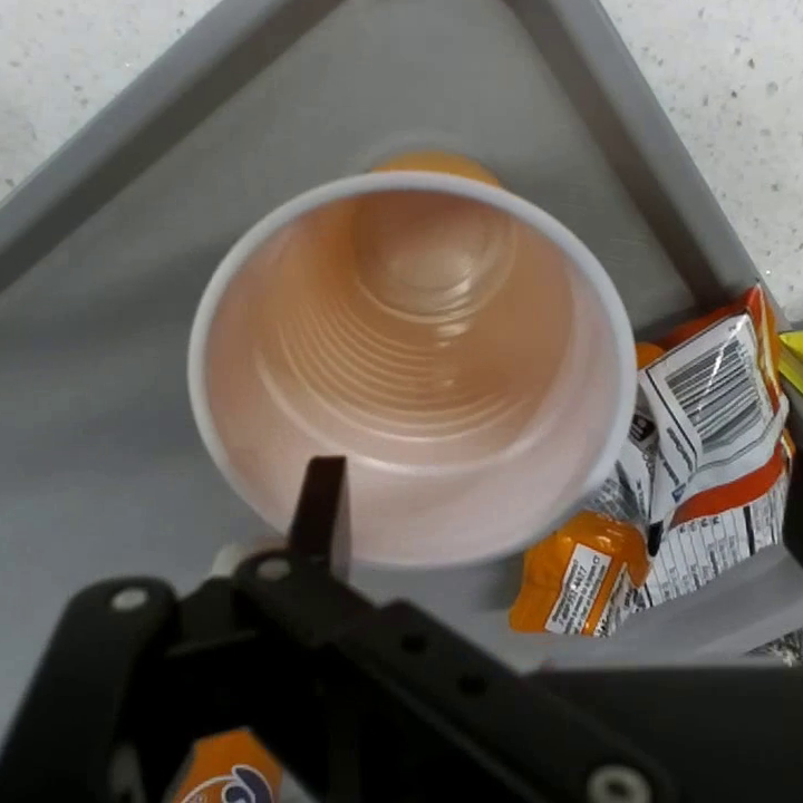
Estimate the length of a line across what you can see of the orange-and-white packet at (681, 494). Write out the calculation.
Real size ≈ 12.2 cm
Opposite edges: (605, 635), (775, 321)
Size in the image = sqrt((775 - 605)^2 + (635 - 321)^2) = 357 px
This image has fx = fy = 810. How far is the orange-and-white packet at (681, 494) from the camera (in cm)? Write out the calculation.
Distance = focal length * real size / size in the image = 810 * 12.2 / 357 = 27.7 cm
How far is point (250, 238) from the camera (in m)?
0.160
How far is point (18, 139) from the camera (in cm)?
27.3
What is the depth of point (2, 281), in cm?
29.3
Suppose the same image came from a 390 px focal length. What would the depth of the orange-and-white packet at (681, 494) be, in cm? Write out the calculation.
Distance = focal length * real size / size in the image = 390 * 12.2 / 357 = 13.3 cm
